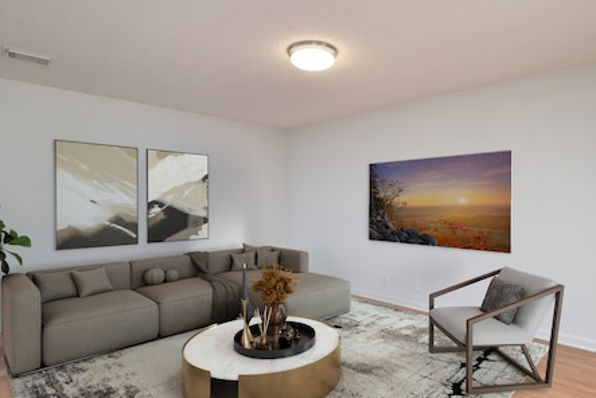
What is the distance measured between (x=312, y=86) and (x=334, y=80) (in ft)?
1.05

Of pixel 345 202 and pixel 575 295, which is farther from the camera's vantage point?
pixel 345 202

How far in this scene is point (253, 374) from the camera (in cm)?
233

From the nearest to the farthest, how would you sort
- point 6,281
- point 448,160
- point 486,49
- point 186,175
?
point 486,49, point 6,281, point 448,160, point 186,175

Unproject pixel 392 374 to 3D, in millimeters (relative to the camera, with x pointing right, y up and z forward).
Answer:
(734, -1354, 2822)

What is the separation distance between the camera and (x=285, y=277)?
2.75m

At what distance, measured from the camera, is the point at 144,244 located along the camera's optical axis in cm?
497

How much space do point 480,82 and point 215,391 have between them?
3.73m

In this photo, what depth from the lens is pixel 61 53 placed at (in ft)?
11.1

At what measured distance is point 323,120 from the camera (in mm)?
5744

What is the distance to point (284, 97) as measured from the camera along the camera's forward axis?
4.53m

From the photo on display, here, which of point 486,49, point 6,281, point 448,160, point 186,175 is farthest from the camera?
point 186,175

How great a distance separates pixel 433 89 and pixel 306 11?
7.03ft

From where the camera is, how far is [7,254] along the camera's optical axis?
417cm

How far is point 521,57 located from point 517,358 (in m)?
2.58

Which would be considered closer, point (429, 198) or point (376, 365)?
point (376, 365)

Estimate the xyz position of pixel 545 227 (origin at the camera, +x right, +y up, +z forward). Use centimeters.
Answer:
(244, -28, 345)

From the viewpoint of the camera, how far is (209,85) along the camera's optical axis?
414 cm

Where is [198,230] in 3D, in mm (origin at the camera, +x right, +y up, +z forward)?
(-1328, -439, 5393)

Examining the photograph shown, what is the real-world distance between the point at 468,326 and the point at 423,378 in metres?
0.59

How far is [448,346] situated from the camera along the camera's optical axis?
3.25 metres

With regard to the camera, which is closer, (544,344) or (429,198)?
(544,344)

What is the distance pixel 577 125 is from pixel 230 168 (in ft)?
14.4
